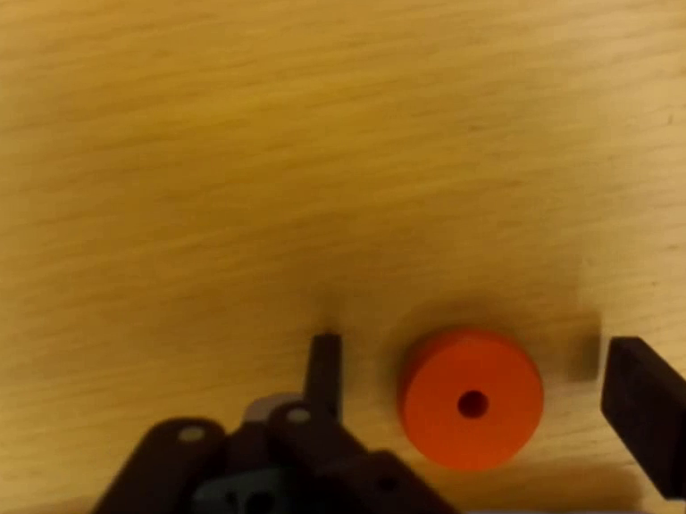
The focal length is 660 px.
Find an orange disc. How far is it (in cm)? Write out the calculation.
Position in the image: (471, 402)
Opposite edges: (399, 399), (542, 399)
Span in the image = 542 - 399 = 143 px
Real span ~ 3.6 cm
Depth = focal length * real span / span in the image = 660 * 3.6 / 143 = 16.6 cm
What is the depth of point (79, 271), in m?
0.159
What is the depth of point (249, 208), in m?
0.158
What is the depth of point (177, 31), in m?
0.146
